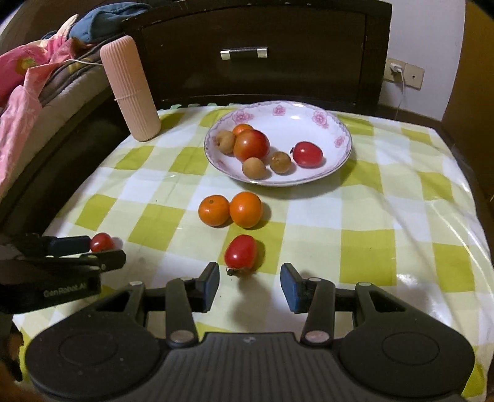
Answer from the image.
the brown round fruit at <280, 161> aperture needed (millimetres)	25
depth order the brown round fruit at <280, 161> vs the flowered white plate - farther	flowered white plate
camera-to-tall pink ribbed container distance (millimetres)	233
